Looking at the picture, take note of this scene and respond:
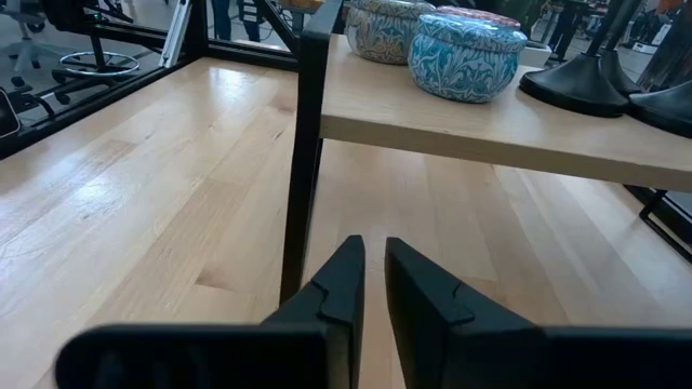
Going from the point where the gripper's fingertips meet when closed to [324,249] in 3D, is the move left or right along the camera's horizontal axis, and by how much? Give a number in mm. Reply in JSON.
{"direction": "left", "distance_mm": 27}

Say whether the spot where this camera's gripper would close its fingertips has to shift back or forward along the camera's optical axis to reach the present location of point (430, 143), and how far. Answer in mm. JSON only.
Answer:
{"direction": "forward", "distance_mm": 48}

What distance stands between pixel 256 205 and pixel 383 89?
0.18 metres

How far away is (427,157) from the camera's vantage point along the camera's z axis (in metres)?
0.46

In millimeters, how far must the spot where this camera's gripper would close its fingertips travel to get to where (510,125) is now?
114

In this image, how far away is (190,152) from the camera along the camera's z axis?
0.39m

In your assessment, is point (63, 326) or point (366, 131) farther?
point (63, 326)

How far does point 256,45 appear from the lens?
2.350ft

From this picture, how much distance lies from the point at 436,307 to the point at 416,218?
0.938 ft

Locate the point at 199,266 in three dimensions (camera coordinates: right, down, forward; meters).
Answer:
(-0.107, 0.053, 0.256)

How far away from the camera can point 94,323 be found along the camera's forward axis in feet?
0.68

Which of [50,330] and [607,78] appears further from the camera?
[607,78]

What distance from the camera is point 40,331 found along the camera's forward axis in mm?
200

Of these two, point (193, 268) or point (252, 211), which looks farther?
point (252, 211)

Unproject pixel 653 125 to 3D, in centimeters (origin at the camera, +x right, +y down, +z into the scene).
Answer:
(19.2, -4.3, 21.6)

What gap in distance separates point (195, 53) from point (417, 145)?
0.66 m

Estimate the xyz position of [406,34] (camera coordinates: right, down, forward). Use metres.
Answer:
(0.041, -0.107, 0.232)

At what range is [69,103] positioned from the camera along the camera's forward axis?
438 millimetres

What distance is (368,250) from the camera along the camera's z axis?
0.30 m

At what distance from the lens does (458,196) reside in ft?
1.28

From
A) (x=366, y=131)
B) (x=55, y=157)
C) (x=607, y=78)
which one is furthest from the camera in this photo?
(x=55, y=157)

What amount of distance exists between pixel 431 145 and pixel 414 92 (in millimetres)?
56

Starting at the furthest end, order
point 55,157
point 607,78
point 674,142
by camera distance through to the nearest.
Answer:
point 55,157 → point 607,78 → point 674,142

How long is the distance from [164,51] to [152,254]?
0.49 meters

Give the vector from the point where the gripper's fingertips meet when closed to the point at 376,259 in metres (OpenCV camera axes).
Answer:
(0.016, 0.036, 0.180)

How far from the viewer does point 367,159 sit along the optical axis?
0.43m

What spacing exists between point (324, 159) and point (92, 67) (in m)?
2.58
